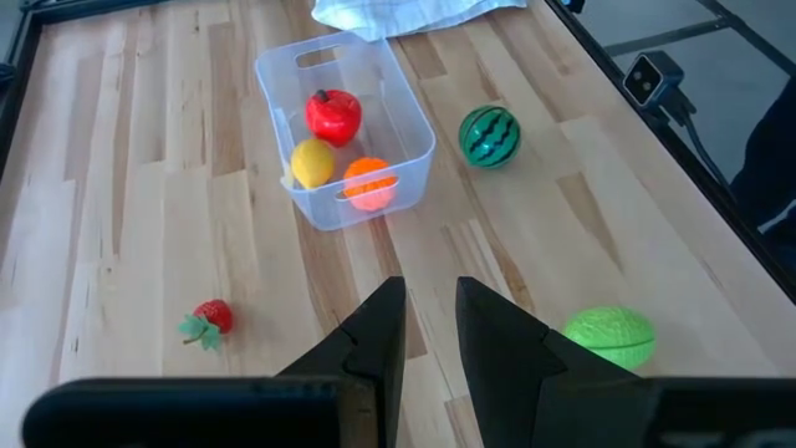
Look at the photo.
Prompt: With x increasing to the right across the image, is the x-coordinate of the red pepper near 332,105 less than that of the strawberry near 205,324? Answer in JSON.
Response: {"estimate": "no"}

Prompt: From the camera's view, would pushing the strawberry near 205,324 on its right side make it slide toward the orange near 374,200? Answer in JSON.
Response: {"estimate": "no"}

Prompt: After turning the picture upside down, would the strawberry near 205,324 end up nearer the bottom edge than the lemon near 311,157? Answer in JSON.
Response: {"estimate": "no"}

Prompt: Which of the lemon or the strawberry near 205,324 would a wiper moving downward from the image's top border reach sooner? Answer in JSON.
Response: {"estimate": "the lemon"}

